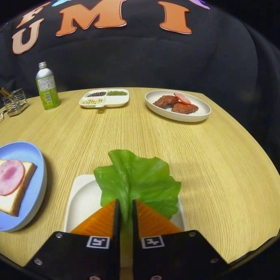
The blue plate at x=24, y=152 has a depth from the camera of 0.185 meters.
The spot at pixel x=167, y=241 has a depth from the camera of 0.057 meters.
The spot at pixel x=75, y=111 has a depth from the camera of 0.369 meters.
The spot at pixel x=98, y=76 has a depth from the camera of 0.581 meters.
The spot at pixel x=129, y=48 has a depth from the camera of 0.484 meters.
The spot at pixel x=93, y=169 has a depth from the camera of 0.197 meters.
